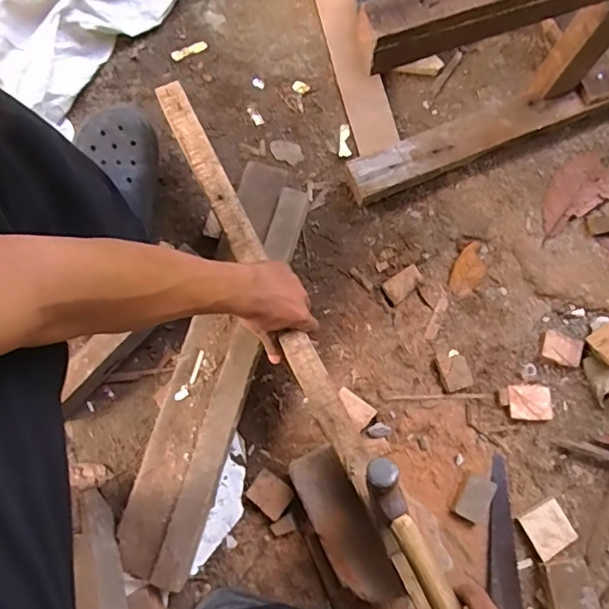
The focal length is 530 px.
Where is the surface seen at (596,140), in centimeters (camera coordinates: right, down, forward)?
(44.9, -25.2, 80.9)

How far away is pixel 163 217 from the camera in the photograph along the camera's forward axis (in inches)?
31.05

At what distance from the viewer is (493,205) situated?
0.791 metres

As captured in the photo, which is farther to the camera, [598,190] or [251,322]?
[598,190]

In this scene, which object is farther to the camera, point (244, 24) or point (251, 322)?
point (244, 24)

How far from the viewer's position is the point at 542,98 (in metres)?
0.762

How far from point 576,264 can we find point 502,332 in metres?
0.146

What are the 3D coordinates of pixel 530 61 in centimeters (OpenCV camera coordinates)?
(36.1, -38.7, 83.8)

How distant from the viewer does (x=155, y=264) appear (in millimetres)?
402

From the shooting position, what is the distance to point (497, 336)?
2.554 ft

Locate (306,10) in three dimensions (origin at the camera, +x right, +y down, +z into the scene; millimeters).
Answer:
(3, -470, 847)

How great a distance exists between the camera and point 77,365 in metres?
0.715

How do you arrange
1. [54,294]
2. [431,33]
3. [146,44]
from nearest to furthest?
[54,294] < [431,33] < [146,44]

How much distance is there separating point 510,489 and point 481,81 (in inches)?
24.03

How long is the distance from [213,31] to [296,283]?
490 mm

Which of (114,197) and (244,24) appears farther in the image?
(244,24)

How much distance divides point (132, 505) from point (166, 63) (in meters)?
0.655

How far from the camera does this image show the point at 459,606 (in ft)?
1.540

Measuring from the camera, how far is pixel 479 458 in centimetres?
72.6

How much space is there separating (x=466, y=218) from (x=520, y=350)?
20.9 cm

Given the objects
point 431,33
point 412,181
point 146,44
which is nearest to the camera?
point 431,33

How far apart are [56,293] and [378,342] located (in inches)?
20.36

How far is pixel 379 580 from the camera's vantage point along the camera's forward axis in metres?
0.626
